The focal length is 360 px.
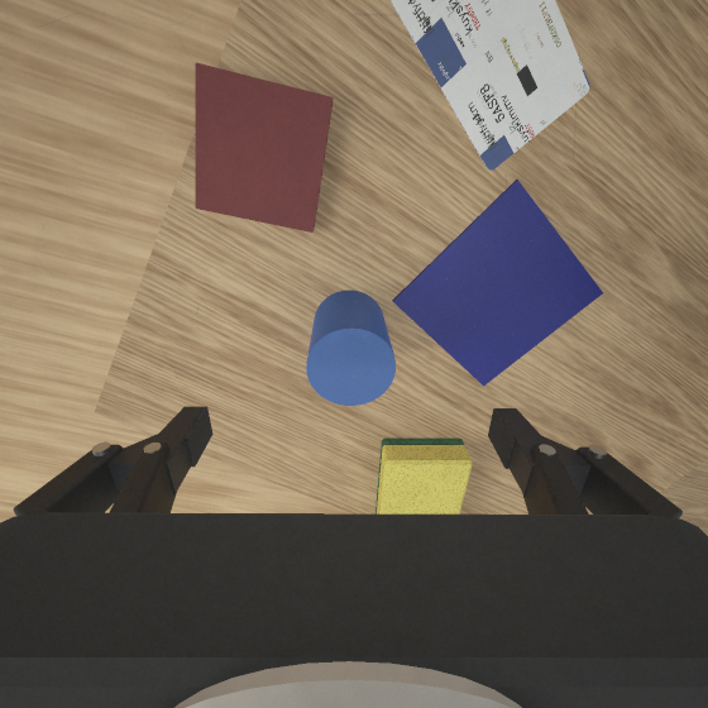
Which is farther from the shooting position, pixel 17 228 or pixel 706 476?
pixel 706 476

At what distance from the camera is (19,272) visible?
0.200 metres

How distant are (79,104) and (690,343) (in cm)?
36.6

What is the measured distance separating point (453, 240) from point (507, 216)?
0.097 ft

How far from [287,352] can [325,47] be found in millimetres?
153

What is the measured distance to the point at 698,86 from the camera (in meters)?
0.169

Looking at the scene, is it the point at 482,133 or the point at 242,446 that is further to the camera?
the point at 242,446

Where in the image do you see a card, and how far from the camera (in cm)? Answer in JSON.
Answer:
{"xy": [498, 66], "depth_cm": 16.2}

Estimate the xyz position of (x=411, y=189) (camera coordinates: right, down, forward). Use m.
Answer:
(0.030, -0.085, 0.186)

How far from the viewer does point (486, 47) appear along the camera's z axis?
0.521 ft

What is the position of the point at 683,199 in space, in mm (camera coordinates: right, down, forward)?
(175, -82, 192)

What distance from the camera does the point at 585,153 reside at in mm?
180

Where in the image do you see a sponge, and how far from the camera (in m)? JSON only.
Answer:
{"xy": [422, 476], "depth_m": 0.248}

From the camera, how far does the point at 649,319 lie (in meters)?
0.225

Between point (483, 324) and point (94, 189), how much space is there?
223mm

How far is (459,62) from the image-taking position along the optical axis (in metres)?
0.161

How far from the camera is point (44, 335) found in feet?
0.715

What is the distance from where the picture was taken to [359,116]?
17.0cm

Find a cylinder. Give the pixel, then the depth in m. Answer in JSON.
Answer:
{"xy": [350, 350], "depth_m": 0.167}

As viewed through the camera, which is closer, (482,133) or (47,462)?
(482,133)

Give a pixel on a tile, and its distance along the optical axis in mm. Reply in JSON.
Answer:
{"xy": [498, 287], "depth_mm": 210}
